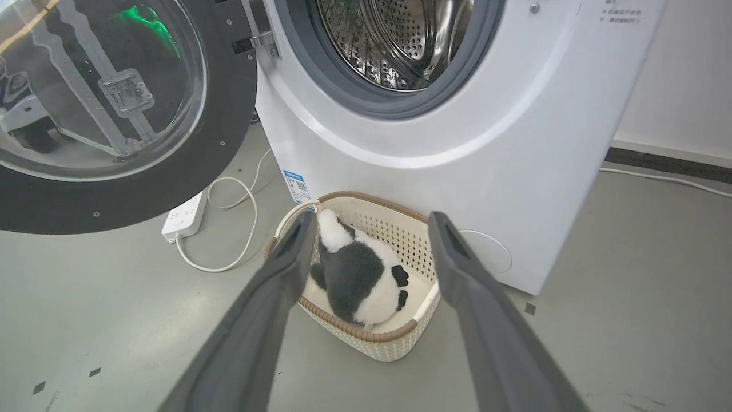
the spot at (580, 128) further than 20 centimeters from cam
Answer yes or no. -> yes
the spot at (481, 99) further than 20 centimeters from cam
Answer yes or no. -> yes
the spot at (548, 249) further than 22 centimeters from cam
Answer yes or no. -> yes
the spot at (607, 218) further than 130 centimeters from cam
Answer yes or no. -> no
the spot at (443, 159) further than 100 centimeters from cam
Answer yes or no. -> no
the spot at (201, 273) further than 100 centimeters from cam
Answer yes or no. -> no
